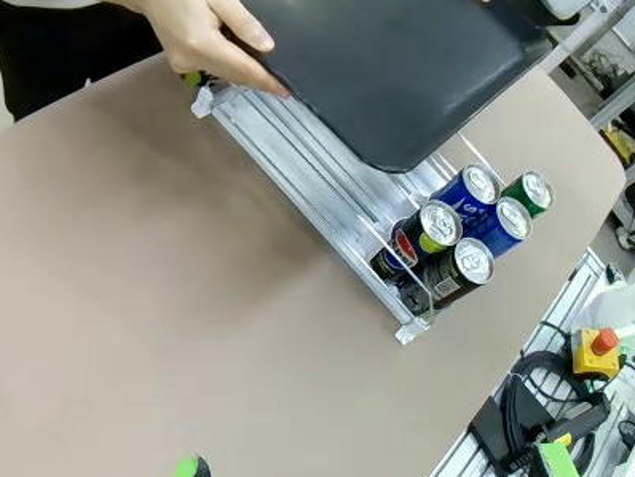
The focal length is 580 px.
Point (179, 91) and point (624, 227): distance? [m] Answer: 2.34
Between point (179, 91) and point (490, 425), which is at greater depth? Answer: point (490, 425)
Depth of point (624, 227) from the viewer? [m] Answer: 2.41
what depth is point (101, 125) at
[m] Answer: 0.62
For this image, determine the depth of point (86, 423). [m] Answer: 0.48
